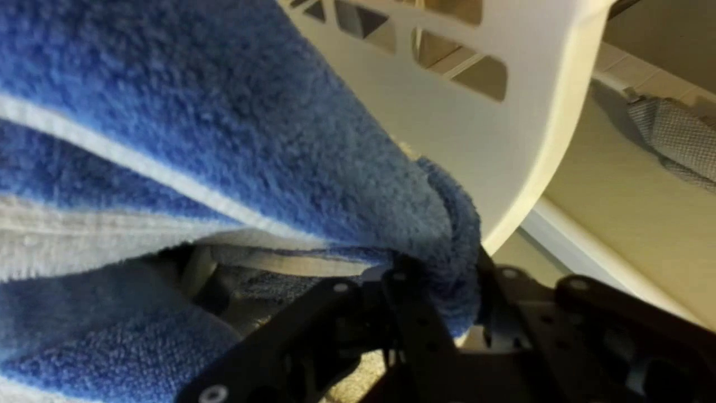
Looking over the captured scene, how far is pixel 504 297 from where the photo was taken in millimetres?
116

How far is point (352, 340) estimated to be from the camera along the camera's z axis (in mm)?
119

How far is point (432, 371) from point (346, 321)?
0.040m

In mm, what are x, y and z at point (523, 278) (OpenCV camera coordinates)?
(50, 23, 127)

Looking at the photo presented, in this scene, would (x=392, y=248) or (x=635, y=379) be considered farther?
(x=392, y=248)

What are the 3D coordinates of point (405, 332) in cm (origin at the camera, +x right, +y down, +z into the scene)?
(1.0, 2.9, 9.3)

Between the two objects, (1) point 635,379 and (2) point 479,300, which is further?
(2) point 479,300

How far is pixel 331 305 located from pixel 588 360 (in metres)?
0.061

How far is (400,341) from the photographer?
3.62 inches

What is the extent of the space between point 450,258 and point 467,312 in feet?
0.061

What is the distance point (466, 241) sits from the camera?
14.3 centimetres

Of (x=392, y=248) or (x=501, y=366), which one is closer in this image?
(x=501, y=366)

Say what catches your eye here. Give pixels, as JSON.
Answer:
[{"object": "towel", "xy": [313, 168]}]

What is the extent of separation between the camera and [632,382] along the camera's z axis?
0.347 ft

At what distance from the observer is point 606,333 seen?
0.111 metres

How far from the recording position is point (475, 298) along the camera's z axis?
0.137 metres

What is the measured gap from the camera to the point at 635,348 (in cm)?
10.4
